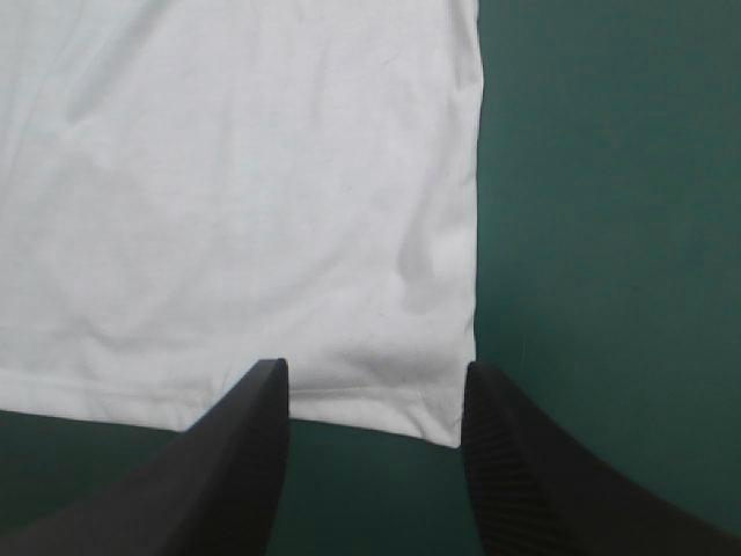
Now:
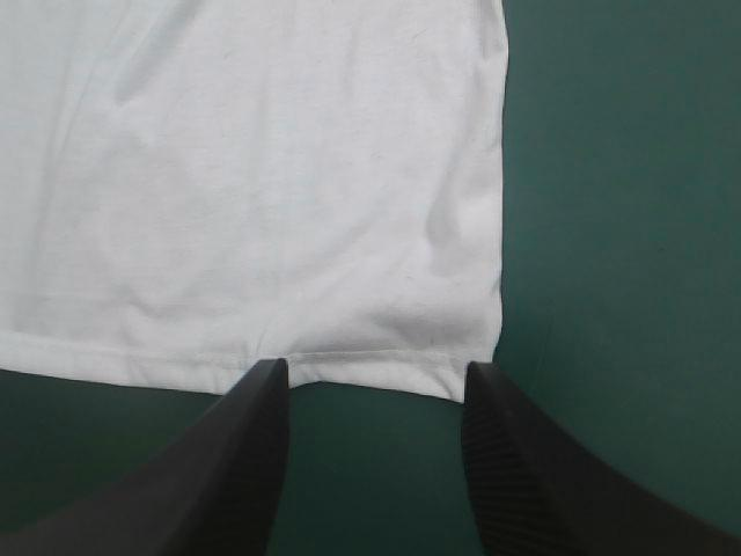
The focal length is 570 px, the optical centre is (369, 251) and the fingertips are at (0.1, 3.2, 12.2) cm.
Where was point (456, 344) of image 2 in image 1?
[428, 383]
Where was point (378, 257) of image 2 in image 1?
[348, 292]
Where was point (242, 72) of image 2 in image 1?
[204, 93]
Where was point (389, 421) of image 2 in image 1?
[360, 458]
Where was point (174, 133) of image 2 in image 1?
[131, 157]
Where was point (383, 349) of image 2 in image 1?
[354, 387]
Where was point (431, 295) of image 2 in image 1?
[403, 333]
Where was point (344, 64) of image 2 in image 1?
[313, 89]
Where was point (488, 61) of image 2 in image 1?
[462, 92]
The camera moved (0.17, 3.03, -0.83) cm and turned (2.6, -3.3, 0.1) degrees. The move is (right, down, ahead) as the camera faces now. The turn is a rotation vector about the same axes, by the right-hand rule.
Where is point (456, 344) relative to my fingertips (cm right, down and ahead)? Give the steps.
Same point in image 1: (428, 383)
Lens distortion: small
Without the rotation = (428, 383) rotated by (-2.6, 3.3, -0.1) degrees = (463, 412)
Disparity in y = 412 − 344 = 68 px
Pixels from centre = 412 − 251 = 161 px
Depth = (focal length × move down − pixels from centre × move ahead) ÷ disparity = (570 × 3.03 − 161 × (-0.83)) ÷ 68 = (1727.1 − (-133.63)) ÷ 68 = 1860.73 ÷ 68 = 27.4 cm
Right of the camera = (x − centre x) × depth ÷ focal length = (456 − 369) × 27.4 ÷ 570 = 4.2 cm
Down from the camera = (y − centre y) × depth ÷ focal length = (344 − 251) × 27.4 ÷ 570 = 4.5 cm
From the fingertips = (right, down, depth) − fingertips = (4.2, 4.5, 27.4) − (0.1, 3.2, 12.2) = (4.1, 1.3, 15.2) cm
Would closing now pinch that exact spot? no
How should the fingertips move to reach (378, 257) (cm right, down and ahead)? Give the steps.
Same point in image 1: (348, 292)
Lens distortion: small
Without the rotation = (348, 292) rotated by (-2.6, 3.3, -0.1) degrees = (381, 318)
Disparity in y = 318 − 257 = 61 px
Pixels from centre = 318 − 251 = 67 px
Depth = (focal length × move down − pixels from centre × move ahead) ÷ disparity = (570 × 3.03 − 67 × (-0.83)) ÷ 61 = (1727.1 − (-55.61)) ÷ 61 = 1782.71 ÷ 61 = 29.2 cm
Right of the camera = (x − centre x) × depth ÷ focal length = (378 − 369) × 29.2 ÷ 570 = 0.5 cm
Down from the camera = (y − centre y) × depth ÷ focal length = (257 − 251) × 29.2 ÷ 570 = 0.3 cm
From the fingertips = (right, down, depth) − fingertips = (0.5, 0.3, 29.2) − (0.1, 3.2, 12.2) = (0.4, -2.9, 17.0) cm
Would closing now pinch that exact spot? no
